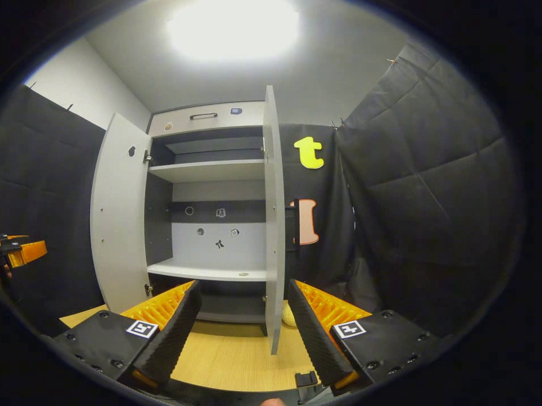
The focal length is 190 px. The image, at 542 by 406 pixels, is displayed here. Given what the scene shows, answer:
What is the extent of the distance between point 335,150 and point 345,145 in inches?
1.48

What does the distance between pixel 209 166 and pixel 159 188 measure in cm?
7.4

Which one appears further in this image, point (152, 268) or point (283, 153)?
point (283, 153)

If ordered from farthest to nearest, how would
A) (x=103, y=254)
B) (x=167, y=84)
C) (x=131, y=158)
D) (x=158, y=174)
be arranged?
1. (x=167, y=84)
2. (x=158, y=174)
3. (x=131, y=158)
4. (x=103, y=254)

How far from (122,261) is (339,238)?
33.5 cm

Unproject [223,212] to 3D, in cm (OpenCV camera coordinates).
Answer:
(-6.0, 1.4, 22.1)

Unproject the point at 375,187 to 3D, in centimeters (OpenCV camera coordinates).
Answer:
(16.5, -2.8, 24.7)

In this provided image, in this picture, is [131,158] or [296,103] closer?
[131,158]

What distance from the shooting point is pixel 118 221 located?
0.108 metres

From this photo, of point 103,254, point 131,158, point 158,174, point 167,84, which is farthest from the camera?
point 167,84

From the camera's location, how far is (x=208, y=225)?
21.7 cm

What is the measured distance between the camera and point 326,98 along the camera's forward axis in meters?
0.402

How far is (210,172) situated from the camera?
0.187 m

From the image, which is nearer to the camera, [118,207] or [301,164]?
[118,207]

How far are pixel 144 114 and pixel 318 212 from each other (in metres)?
0.544

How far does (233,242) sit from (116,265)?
14.2 centimetres

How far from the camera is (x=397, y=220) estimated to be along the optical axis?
0.203 meters

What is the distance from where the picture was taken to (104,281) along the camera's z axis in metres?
0.080

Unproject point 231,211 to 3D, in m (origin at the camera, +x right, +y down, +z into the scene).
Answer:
(-0.050, 0.012, 0.222)

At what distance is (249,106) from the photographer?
17.5 centimetres

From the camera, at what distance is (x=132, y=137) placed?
0.394 feet

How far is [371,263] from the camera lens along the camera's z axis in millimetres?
264

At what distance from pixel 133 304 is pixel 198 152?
230 mm
